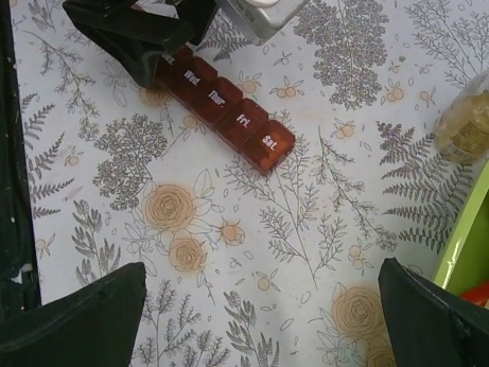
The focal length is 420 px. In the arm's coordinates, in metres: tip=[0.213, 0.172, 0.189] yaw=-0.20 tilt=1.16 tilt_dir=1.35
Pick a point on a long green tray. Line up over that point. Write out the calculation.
Long green tray: pixel (484, 236)
Going straight down, the gripper lands at: (255, 310)
Offset right in the image ~ 0.181 m
Offset up in the image ~ 0.057 m
Image right, in the arm's axes = (cos(yaw), sin(yaw)) = (cos(-0.20), sin(-0.20)) = (0.980, -0.199)
Image up, in the arm's axes = (-sin(yaw), cos(yaw)) = (0.199, 0.980)
Move = offset right * image right + offset up * image up = 0.181 * (0.980, -0.199) + 0.057 * (0.199, 0.980) = (0.189, 0.020) m
Target = tip + move = (0.213, 0.172) + (0.189, 0.020) = (0.402, 0.192) m
Distance to move = sqrt(0.189**2 + 0.020**2) = 0.190 m
Lined up to begin with (within 0.02 m)? 0.190 >= 0.02, so no
